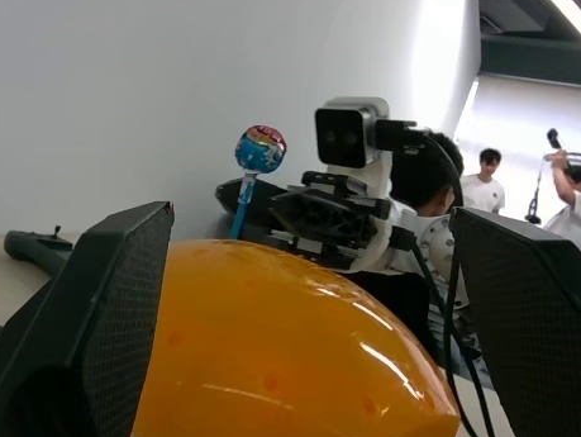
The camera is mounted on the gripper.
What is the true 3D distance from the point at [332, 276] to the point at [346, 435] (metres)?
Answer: 0.072 m
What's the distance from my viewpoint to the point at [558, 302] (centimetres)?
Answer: 6.9 cm
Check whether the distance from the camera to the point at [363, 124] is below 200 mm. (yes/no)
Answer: no
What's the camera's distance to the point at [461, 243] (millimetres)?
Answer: 104 mm
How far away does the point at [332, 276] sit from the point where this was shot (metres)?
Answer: 0.198 m
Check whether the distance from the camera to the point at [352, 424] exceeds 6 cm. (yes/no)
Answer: yes
